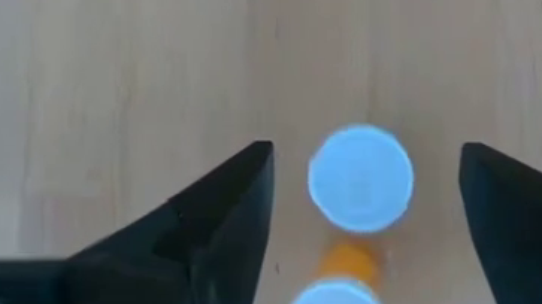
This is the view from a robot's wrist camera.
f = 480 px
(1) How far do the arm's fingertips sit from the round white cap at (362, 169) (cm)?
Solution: 0.9cm
